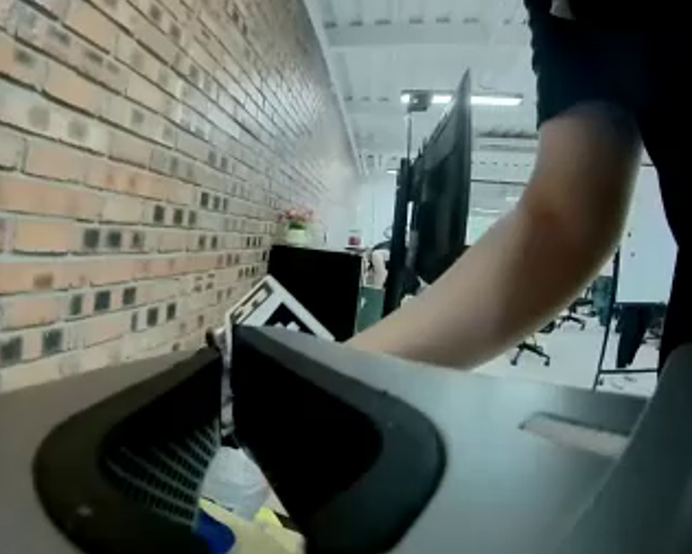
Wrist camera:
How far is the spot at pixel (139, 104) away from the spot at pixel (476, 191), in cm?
447.3cm
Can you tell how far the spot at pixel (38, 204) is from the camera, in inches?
13.3in
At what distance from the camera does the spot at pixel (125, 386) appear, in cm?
7.3cm
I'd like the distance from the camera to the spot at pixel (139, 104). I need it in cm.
49.8cm
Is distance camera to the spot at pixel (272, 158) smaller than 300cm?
yes
